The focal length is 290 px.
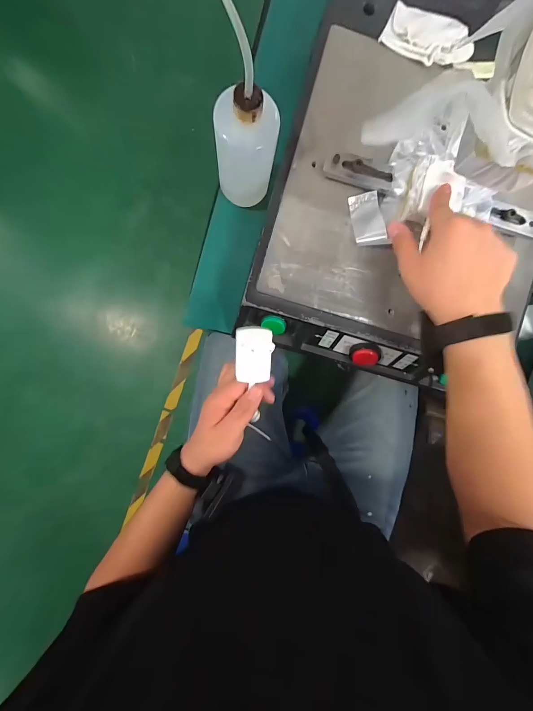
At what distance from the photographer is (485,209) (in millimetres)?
357

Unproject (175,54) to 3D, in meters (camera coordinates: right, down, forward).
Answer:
(-0.320, -1.053, 1.024)

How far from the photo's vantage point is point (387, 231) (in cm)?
35.3

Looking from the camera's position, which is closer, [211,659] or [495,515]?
[495,515]

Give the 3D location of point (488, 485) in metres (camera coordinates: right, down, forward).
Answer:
(0.245, 0.144, 0.322)

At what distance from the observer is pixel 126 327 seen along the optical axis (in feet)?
3.515

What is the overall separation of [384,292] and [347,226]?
0.322 feet

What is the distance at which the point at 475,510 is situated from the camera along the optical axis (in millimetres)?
332

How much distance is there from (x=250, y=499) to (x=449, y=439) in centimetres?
30.6

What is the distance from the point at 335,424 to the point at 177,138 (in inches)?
42.32

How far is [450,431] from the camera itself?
35.1 cm

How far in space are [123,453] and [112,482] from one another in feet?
0.382

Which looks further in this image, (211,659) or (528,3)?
(211,659)

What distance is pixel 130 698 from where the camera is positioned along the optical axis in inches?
12.69

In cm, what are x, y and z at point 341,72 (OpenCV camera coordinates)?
(9.5, -35.9, 37.2)

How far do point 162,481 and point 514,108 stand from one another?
18.98 inches

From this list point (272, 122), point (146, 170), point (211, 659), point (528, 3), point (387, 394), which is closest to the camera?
point (528, 3)

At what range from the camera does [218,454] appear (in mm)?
343

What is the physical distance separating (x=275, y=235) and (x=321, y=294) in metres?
0.095

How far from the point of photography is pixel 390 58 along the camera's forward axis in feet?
1.222

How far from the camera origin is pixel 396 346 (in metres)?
0.394

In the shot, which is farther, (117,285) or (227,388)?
(117,285)

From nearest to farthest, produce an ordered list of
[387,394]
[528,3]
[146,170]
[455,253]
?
[528,3] < [455,253] < [387,394] < [146,170]
